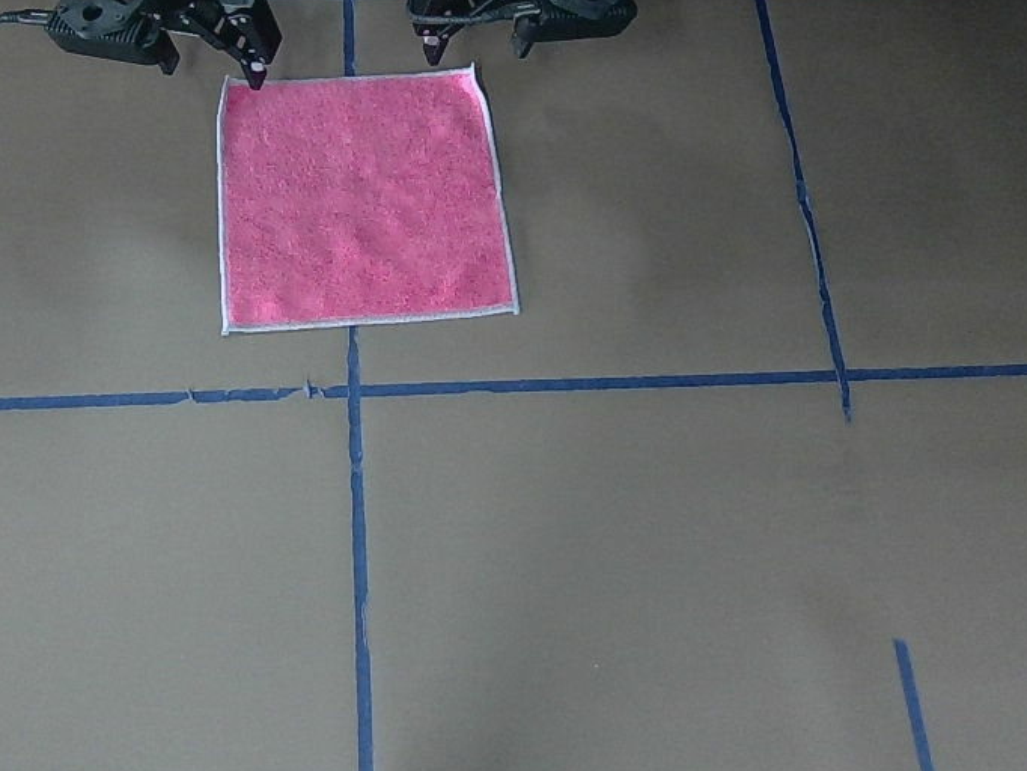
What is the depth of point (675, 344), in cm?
86.5
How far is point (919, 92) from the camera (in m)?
0.98
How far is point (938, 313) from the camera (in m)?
0.88
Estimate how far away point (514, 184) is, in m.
0.92
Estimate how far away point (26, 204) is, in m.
0.89
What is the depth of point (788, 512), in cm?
81.0
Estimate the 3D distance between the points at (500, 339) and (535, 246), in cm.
9.0
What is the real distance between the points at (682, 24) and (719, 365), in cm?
34.7
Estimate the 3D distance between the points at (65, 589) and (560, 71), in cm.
61.0
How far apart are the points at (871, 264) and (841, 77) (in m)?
0.19
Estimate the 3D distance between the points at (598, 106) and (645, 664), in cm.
48.2
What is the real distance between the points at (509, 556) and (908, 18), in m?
0.66
